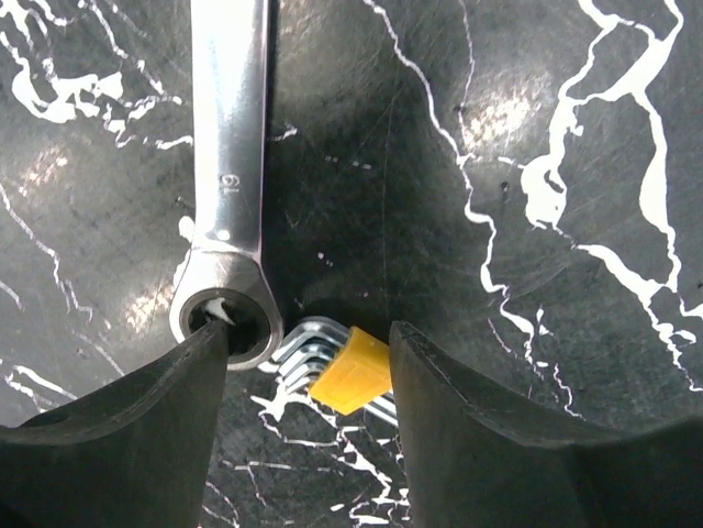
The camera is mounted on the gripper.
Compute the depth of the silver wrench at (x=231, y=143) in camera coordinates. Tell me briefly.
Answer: 126 millimeters, roughly.
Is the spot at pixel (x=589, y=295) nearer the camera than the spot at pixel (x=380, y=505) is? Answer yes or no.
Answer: Yes.
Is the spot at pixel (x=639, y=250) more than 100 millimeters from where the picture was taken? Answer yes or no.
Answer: Yes.
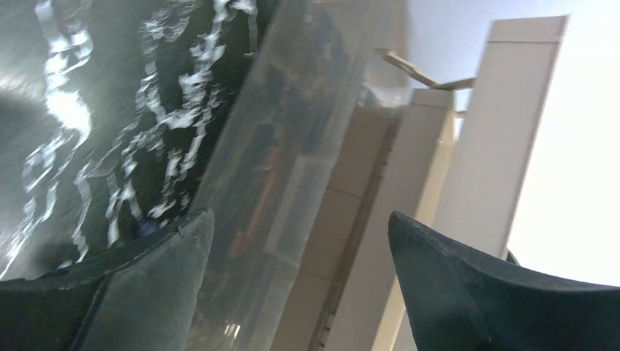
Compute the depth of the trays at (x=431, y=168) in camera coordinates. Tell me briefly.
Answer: 339 millimeters, roughly.
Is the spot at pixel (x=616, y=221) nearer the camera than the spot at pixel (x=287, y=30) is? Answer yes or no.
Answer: No.
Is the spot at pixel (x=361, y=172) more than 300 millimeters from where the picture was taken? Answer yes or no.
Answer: Yes.
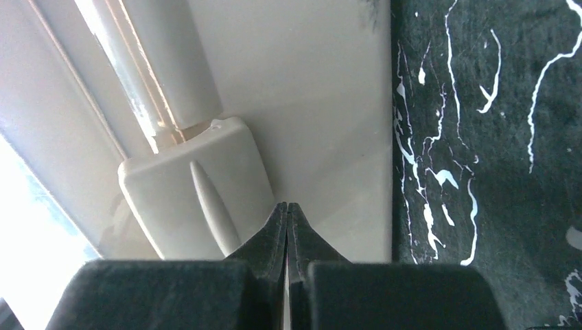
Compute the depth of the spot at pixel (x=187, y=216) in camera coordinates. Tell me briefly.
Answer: 129 millimeters, roughly.
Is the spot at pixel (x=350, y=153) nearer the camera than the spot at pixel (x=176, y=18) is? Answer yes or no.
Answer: No.
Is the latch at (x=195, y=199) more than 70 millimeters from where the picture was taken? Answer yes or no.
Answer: Yes.
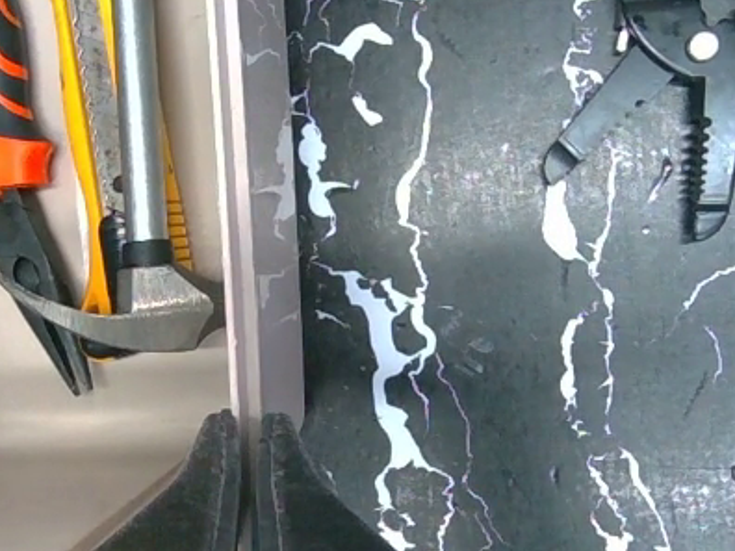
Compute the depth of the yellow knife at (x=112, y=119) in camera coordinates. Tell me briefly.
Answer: 239 millimeters, roughly.
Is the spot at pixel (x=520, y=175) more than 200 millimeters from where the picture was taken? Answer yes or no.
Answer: Yes.
